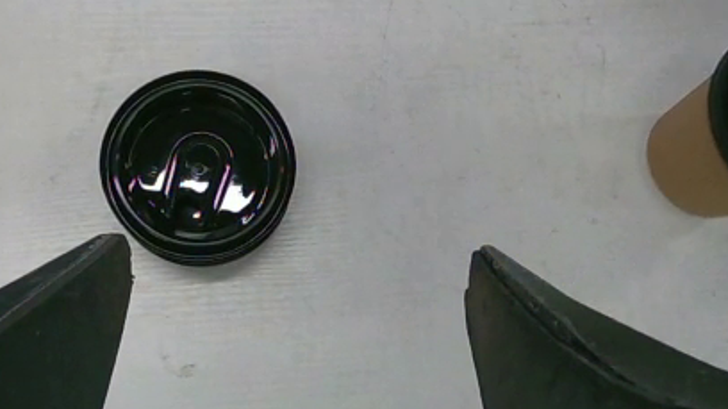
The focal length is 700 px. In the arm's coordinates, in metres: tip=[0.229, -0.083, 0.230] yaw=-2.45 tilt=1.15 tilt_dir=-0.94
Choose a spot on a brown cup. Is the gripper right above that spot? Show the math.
Brown cup: pixel (689, 168)
Spot straight below the gripper: (262, 320)
Gap right in the image ≈ 0.212 m
Gap up in the image ≈ 0.075 m
Image right, in the arm's axes = (cos(yaw), sin(yaw)) = (cos(-2.45), sin(-2.45)) = (-0.770, -0.638)
Image up, in the arm's axes = (-sin(yaw), cos(yaw)) = (0.638, -0.770)
Move = gap right × image right + gap up × image up = 0.212 × (-0.770, -0.638) + 0.075 × (0.638, -0.770) = (-0.115, -0.193) m
Goal = tip + move = (0.229, -0.083) + (-0.115, -0.193) = (0.114, -0.276) m
Length of the move = √((-0.115)² + (-0.193)²) = 0.225 m
Lined up (within 0.02 m)? 0.225 ≥ 0.02, so no
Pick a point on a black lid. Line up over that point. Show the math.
Black lid: pixel (198, 150)
Spot straight below the gripper: (262, 320)
Gap right in the image ≈ -0.034 m
Gap up in the image ≈ 0.077 m
Image right, in the arm's axes = (cos(yaw), sin(yaw)) = (cos(-2.45), sin(-2.45)) = (-0.770, -0.638)
Image up, in the arm's axes = (-sin(yaw), cos(yaw)) = (0.638, -0.770)
Move = gap right × image right + gap up × image up = -0.034 × (-0.770, -0.638) + 0.077 × (0.638, -0.770) = (0.075, -0.038) m
Goal = tip + move = (0.229, -0.083) + (0.075, -0.038) = (0.304, -0.121) m
Length of the move = √(0.075² + (-0.038)²) = 0.084 m
Lined up before moving (within 0.02 m)? 0.084 ≥ 0.02, so no
